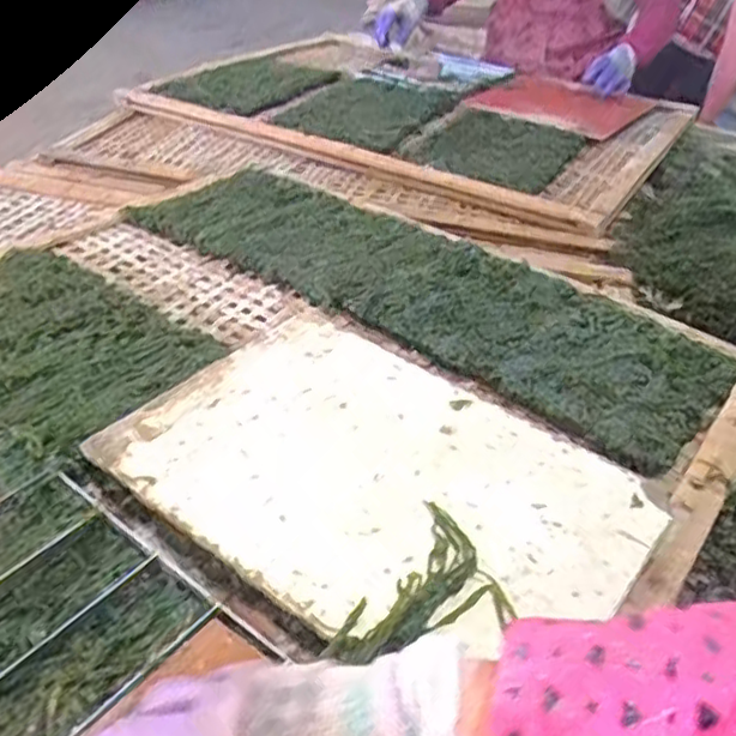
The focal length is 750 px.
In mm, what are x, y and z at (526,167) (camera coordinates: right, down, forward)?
(259, -327, 1218)

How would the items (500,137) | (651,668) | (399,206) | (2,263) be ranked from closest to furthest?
(651,668) → (2,263) → (399,206) → (500,137)

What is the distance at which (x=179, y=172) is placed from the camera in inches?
47.78

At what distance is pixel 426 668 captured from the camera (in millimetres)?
314

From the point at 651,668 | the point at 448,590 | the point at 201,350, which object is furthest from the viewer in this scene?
the point at 201,350

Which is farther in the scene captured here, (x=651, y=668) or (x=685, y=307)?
(x=685, y=307)

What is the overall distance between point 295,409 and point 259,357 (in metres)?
0.078

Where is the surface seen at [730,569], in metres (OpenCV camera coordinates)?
(0.313, 0.175, 0.646)

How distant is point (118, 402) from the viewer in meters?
0.634

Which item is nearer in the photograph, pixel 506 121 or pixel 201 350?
pixel 201 350

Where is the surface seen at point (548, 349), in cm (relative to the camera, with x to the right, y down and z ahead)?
(17.8, -1.8, 73.8)

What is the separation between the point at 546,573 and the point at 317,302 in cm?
38.3

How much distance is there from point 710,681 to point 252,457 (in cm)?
38.0

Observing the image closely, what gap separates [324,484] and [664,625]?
311mm

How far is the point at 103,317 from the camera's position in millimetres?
736

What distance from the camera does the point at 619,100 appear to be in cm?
158.2

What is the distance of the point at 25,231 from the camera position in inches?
37.10

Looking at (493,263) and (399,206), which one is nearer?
(493,263)

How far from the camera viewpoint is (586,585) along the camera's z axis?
504 millimetres

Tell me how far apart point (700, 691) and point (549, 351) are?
49.1 cm

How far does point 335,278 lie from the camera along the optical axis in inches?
31.80

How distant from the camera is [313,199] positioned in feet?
3.250

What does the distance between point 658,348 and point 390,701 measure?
573 mm
